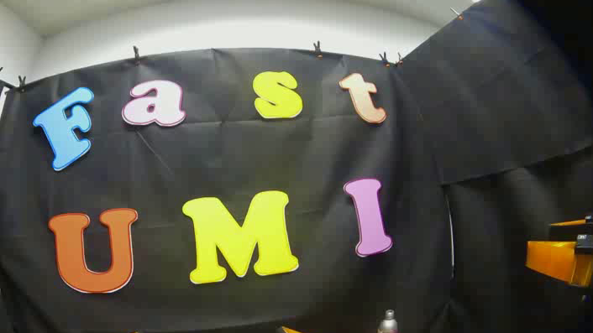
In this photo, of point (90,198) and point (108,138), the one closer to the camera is point (90,198).
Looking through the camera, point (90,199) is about 633 mm away.
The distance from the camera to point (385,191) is 957 mm.
